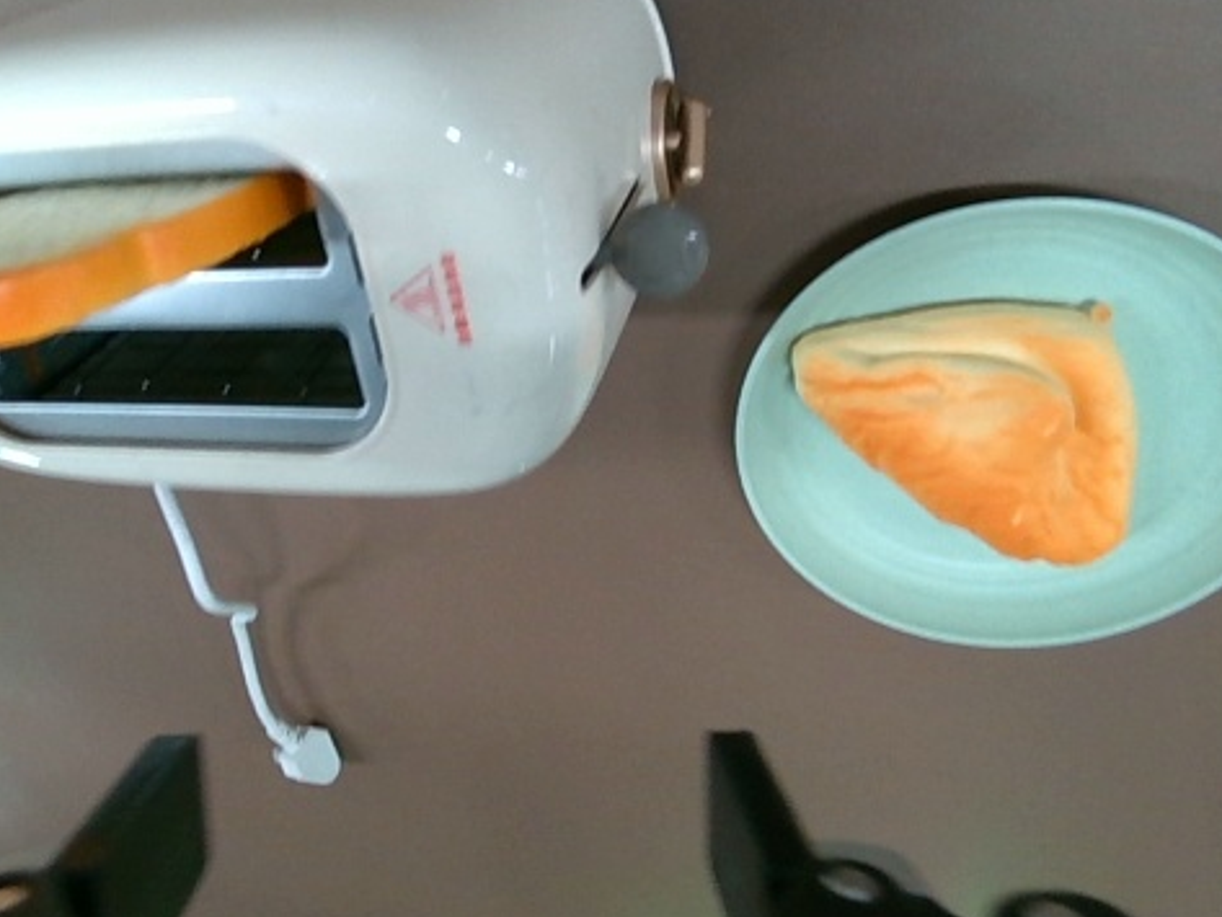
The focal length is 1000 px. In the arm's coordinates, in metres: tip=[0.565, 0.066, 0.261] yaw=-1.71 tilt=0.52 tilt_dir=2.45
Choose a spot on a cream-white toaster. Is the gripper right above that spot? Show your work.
Cream-white toaster: pixel (463, 86)
Spot straight below the gripper: (700, 171)
Error right in the image ≈ -0.037 m
Error up in the image ≈ 0.069 m
Image right, in the arm's axes = (cos(yaw), sin(yaw)) = (cos(-1.71), sin(-1.71)) = (-0.139, -0.990)
Image up, in the arm's axes = (-sin(yaw), cos(yaw)) = (0.990, -0.139)
Move = error right · image right + error up · image up = -0.037 · (-0.139, -0.990) + 0.069 · (0.990, -0.139) = (0.073, 0.027) m
Goal = tip + move = (0.565, 0.066) + (0.073, 0.027) = (0.638, 0.093) m
Length of the move = √(0.073² + 0.027²) = 0.078 m
Lined up (within 0.02 m)? 0.078 ≥ 0.02, so no
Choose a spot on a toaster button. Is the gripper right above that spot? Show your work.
Toaster button: pixel (660, 249)
Spot straight below the gripper: (700, 171)
Error right in the image ≈ 0.007 m (as if seen from straight overhead; perspective puts the point's pixel left of the landing spot)
Error up in the image ≈ 0.027 m (as if seen from straight overhead; perspective puts the point's pixel below the landing spot)
Image right, in the arm's axes = (cos(yaw), sin(yaw)) = (cos(-1.71), sin(-1.71)) = (-0.139, -0.990)
Image up, in the arm's axes = (-sin(yaw), cos(yaw)) = (0.990, -0.139)
Move = error right · image right + error up · image up = 0.007 · (-0.139, -0.990) + 0.027 · (0.990, -0.139) = (0.026, -0.011) m
Goal = tip + move = (0.565, 0.066) + (0.026, -0.011) = (0.591, 0.055) m
Length of the move = √(0.026² + (-0.011)²) = 0.028 m
Lined up (within 0.02 m)? 0.028 ≥ 0.02, so no
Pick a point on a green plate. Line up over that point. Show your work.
Green plate: pixel (1212, 344)
Spot straight below the gripper: (700, 171)
Error right in the image ≈ 0.183 m
Error up in the image ≈ -0.047 m
Image right, in the arm's axes = (cos(yaw), sin(yaw)) = (cos(-1.71), sin(-1.71)) = (-0.139, -0.990)
Image up, in the arm's axes = (-sin(yaw), cos(yaw)) = (0.990, -0.139)
Move = error right · image right + error up · image up = 0.183 · (-0.139, -0.990) + (-0.047) · (0.990, -0.139) = (-0.072, -0.175) m
Goal = tip + move = (0.565, 0.066) + (-0.072, -0.175) = (0.493, -0.109) m
Length of the move = √((-0.072)² + (-0.175)²) = 0.189 m
Lined up already (within 0.02 m)? 0.189 ≥ 0.02, so no
